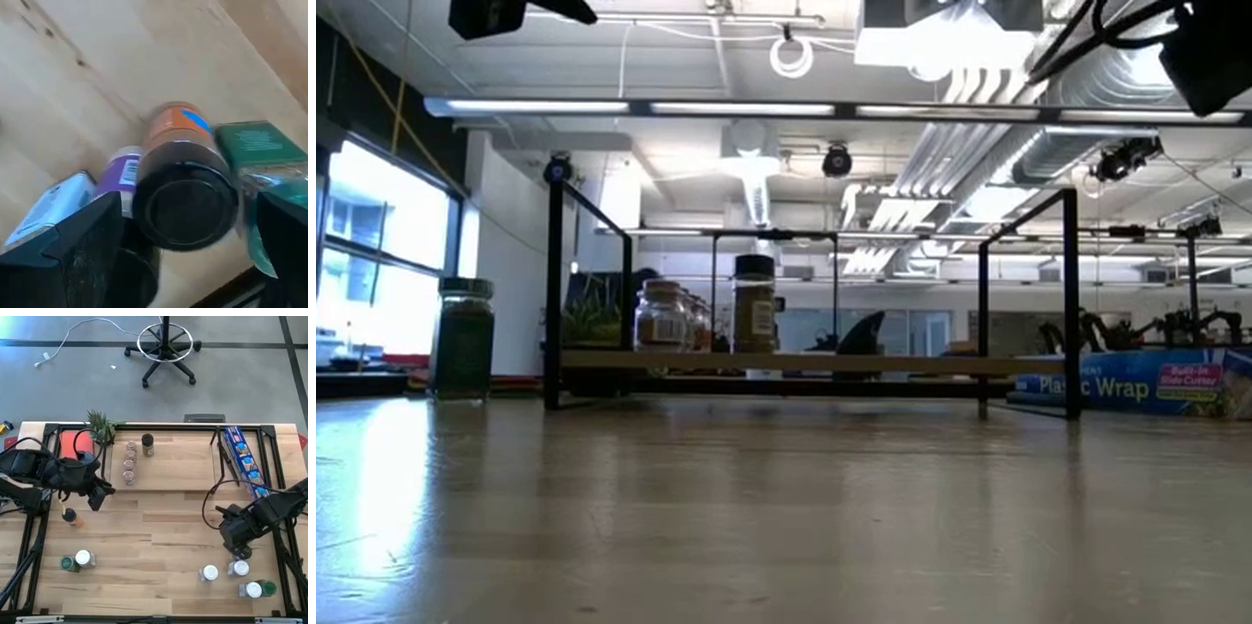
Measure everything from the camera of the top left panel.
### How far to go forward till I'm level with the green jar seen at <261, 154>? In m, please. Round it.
around 0.04 metres

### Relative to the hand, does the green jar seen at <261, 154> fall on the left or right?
right

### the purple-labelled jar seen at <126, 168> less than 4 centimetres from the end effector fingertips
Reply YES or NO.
NO

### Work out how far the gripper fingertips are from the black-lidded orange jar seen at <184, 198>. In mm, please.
around 3 millimetres

